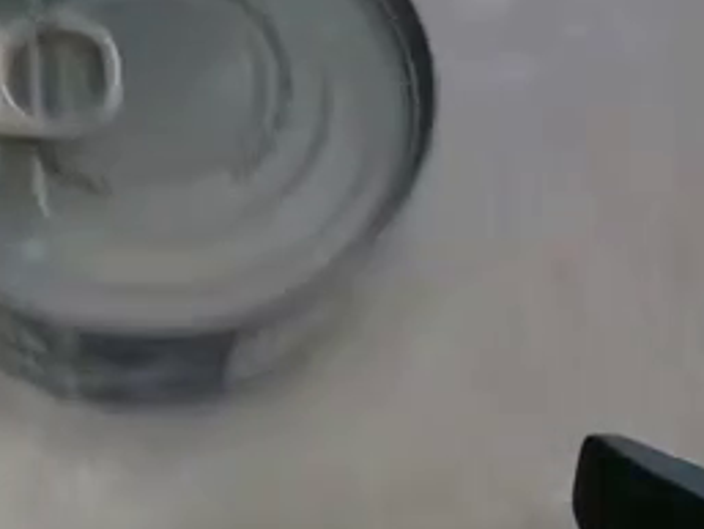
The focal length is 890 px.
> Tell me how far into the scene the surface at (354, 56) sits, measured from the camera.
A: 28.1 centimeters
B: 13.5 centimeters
B
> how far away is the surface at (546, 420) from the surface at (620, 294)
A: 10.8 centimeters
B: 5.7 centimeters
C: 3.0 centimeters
C
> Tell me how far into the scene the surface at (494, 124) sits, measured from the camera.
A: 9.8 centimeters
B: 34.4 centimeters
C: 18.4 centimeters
C
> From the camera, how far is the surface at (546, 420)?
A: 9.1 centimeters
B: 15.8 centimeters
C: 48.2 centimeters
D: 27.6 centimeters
B
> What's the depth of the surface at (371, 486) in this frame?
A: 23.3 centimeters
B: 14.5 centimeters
B
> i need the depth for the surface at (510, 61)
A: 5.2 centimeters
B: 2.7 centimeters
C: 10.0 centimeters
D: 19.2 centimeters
D
